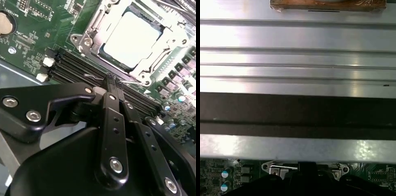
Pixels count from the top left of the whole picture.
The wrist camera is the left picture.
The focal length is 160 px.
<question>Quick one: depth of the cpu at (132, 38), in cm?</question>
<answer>15.3 centimeters.</answer>
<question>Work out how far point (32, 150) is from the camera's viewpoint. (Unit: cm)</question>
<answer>6.9 centimeters.</answer>
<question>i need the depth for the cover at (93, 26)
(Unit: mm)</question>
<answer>151 millimeters.</answer>
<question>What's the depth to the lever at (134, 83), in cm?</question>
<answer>18.9 centimeters.</answer>
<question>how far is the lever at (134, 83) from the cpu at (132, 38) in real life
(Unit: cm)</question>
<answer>5.4 centimeters.</answer>
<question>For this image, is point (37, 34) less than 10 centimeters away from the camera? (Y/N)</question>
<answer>N.</answer>
